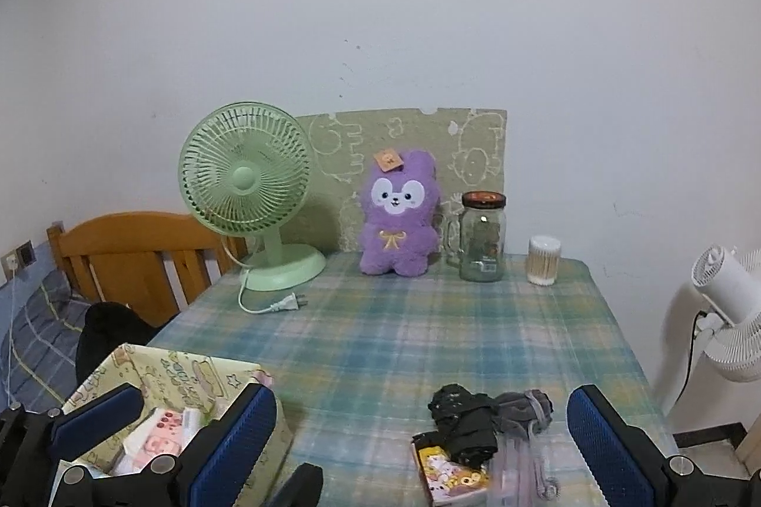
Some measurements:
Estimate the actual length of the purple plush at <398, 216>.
21.9 cm

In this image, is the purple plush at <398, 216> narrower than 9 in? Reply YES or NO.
YES

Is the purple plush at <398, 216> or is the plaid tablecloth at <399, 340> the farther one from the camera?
The purple plush

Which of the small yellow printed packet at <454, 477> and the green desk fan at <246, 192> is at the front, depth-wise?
The small yellow printed packet

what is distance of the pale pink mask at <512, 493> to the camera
24.4 cm

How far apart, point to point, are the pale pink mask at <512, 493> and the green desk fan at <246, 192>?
49.7 cm

